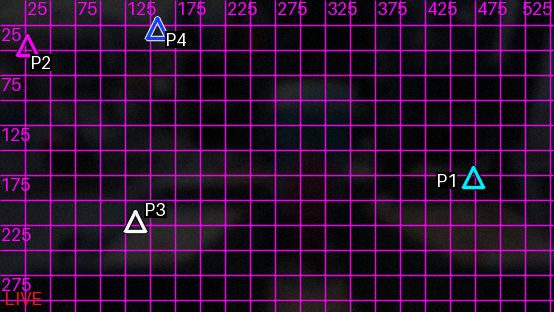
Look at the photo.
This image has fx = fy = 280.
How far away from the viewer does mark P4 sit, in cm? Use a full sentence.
From where the picture was taken, mark P4 is about 461.5 centimetres away.
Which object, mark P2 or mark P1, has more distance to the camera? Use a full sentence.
Given mark P2 and mark P1, the farther one from the lens is mark P2.
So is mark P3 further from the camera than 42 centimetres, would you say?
yes
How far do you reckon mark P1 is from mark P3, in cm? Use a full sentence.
Measured point to point, mark P1 and mark P3 are 68.8 centimetres apart.
